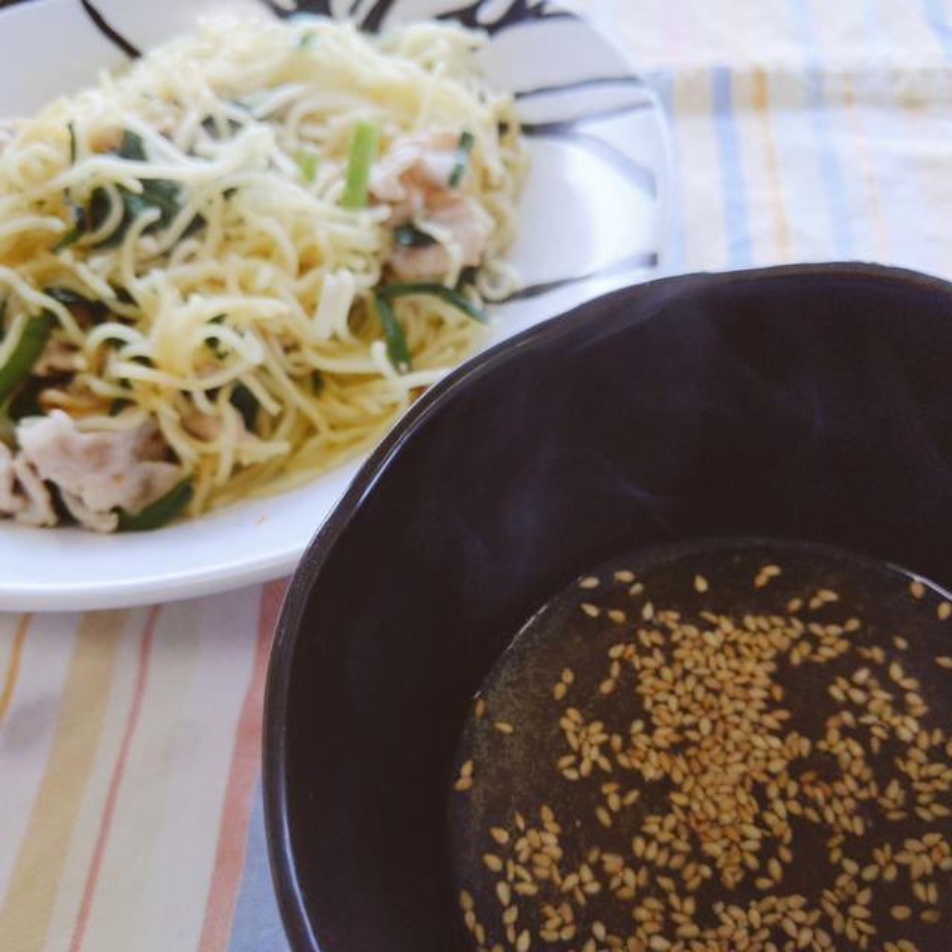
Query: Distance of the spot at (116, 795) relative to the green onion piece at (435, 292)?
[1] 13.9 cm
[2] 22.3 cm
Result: [1] 13.9 cm
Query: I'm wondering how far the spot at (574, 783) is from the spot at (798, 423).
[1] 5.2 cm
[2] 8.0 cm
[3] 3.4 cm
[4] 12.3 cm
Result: [2] 8.0 cm
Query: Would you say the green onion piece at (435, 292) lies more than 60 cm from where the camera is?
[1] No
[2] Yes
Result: [1] No
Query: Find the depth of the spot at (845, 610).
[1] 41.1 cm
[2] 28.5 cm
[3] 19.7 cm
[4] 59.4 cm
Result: [2] 28.5 cm
